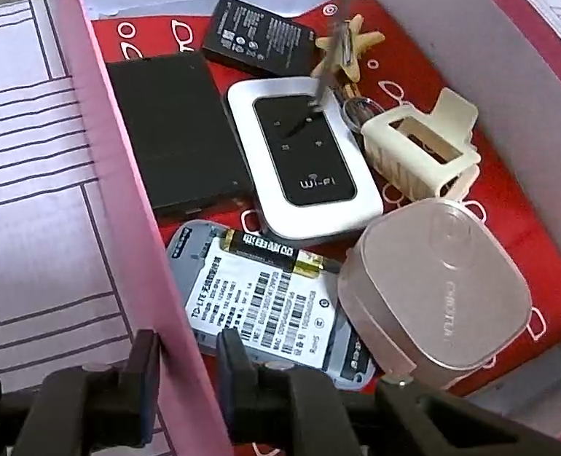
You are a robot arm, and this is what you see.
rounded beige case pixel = (x=438, y=293)
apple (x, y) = Not in view.
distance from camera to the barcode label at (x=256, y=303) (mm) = 232
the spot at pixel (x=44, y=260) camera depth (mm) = 234
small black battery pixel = (x=256, y=34)
